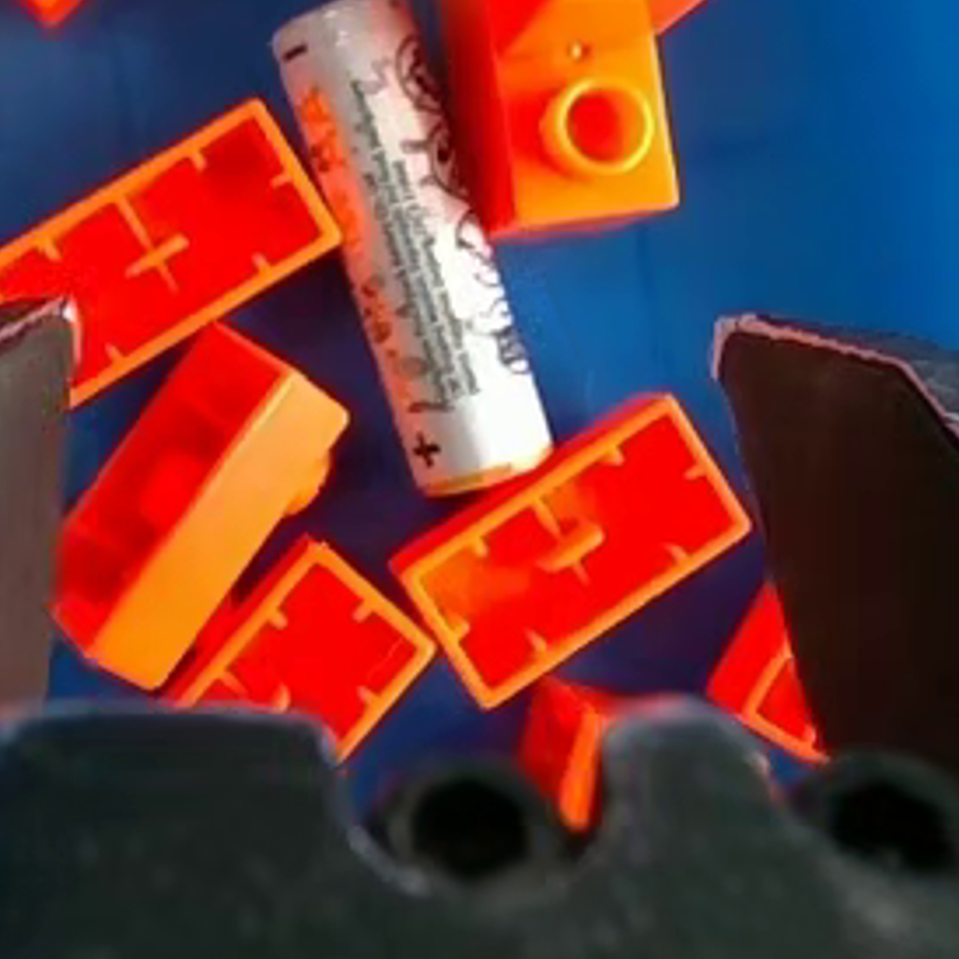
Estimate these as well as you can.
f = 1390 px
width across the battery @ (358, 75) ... 1.4cm
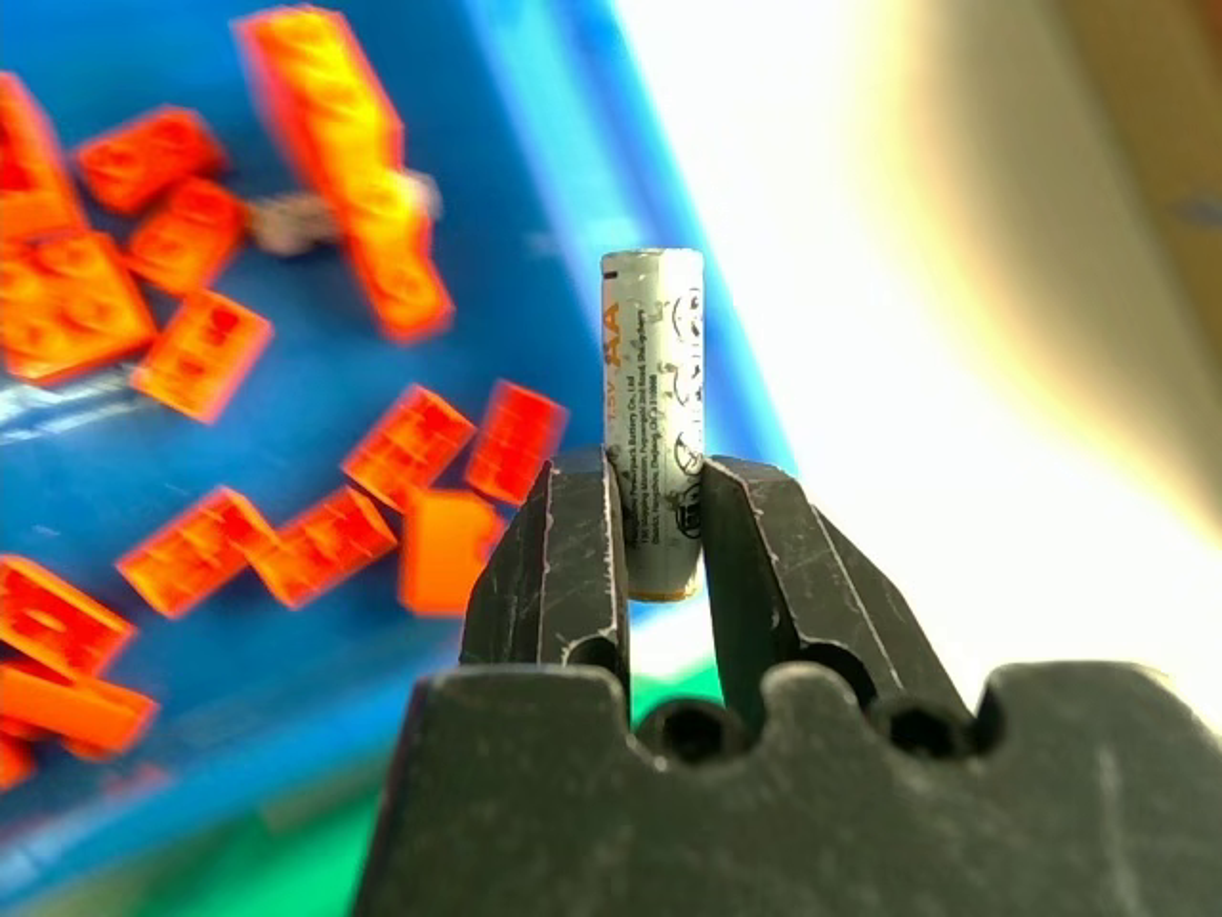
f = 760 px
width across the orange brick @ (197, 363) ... 2.3cm
